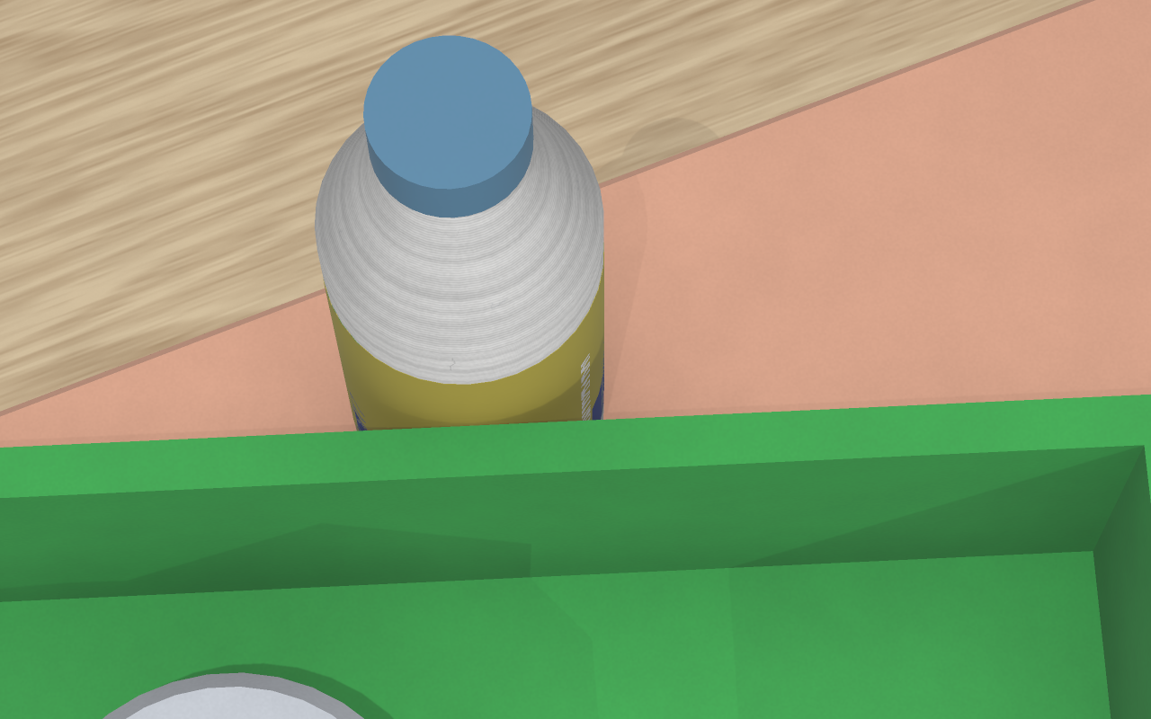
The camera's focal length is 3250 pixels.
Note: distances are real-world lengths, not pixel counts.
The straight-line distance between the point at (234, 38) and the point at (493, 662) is 914 mm.
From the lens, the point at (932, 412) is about 649 mm away.
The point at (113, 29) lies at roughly 1582 mm from the camera.
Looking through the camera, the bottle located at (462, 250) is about 594 mm away.
